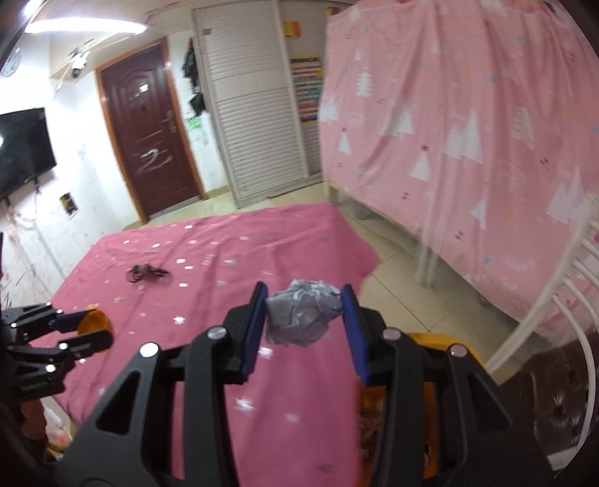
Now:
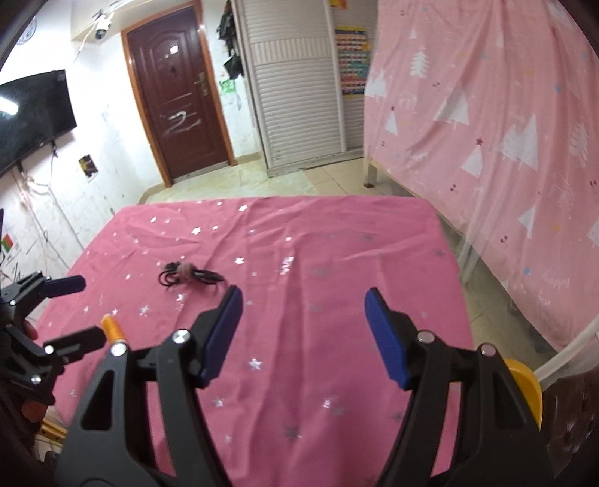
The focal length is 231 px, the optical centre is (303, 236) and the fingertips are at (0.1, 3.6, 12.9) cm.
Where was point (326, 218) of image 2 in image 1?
[242, 227]
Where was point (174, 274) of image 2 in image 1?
[138, 273]
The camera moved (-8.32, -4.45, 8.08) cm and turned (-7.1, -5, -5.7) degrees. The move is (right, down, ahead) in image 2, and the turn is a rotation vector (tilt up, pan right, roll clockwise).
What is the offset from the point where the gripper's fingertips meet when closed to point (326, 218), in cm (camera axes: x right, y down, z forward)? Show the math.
In image 1: (242, 227)
Lens distortion: small
Without the rotation = (242, 227) rotated by (7.1, 5, 5.7) degrees = (265, 193)
Disparity in x = 265 - 326 = -61 px
Pixels from centre = 265 - 303 = -38 px
Depth = (focal length * move right - pixels from centre * move ahead) / disparity = (231 * (-8.32) - (-38) * 8.08) / (-61) = (-1921.92 - (-307.04)) / (-61) = -1614.88 / (-61) = 26.5 cm
Right of the camera = (x - centre x) * depth / focal length = (326 - 303) * 26.5 / 231 = 2.6 cm
Down from the camera = (y - centre y) * depth / focal length = (218 - 236) * 26.5 / 231 = -2.1 cm
From the fingertips = (right, down, depth) - fingertips = (2.6, -2.1, 26.5) - (0.1, 3.6, 12.9) = (2.5, -5.7, 13.6) cm
Would closing now pinch that exact spot? no
